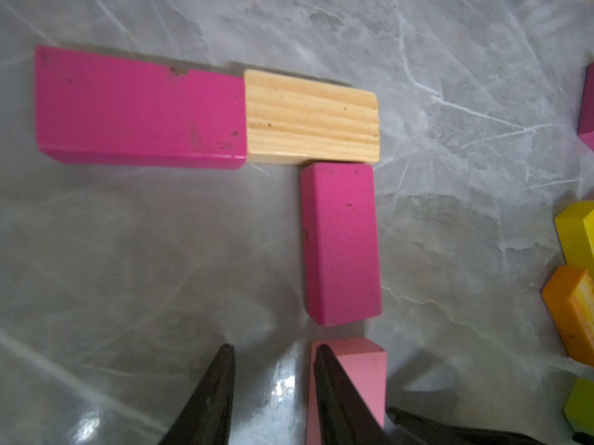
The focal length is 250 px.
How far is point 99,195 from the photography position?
80mm

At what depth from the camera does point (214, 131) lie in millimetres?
82

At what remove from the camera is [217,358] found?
0.277 ft

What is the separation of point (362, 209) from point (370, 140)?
0.094ft

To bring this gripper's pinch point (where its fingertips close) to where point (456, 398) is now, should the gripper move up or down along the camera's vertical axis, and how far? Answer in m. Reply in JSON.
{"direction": "down", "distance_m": 0.042}

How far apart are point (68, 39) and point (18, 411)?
0.372 ft

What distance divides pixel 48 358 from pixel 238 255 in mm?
68

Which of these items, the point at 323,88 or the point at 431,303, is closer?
the point at 323,88

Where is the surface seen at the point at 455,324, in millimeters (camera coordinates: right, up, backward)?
(88, -54, -150)

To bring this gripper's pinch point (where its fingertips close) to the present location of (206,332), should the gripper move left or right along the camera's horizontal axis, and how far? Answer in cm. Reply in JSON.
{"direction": "left", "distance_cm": 2.6}

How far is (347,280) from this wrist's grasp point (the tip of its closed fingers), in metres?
0.041

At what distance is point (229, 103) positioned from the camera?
85 millimetres

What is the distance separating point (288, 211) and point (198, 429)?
0.075 m

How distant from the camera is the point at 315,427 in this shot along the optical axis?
0.352 feet

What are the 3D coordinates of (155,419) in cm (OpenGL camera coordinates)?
(-5.1, -6.6, -8.5)

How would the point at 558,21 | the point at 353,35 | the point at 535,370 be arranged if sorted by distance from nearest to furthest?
the point at 353,35 < the point at 535,370 < the point at 558,21

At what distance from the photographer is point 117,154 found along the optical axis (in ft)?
0.235

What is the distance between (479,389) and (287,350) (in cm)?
12.6

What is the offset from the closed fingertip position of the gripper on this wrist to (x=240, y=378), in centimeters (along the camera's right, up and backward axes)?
(-1.4, -0.9, -0.3)

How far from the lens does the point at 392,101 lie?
13.5 centimetres

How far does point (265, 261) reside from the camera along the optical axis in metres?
0.104

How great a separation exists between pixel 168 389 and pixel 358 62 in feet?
0.516

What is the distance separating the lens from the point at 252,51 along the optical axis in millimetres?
104

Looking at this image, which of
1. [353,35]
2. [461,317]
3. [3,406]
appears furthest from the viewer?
[461,317]

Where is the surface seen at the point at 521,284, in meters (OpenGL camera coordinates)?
(0.144, -0.038, -0.176)

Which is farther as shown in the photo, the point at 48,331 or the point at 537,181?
the point at 537,181
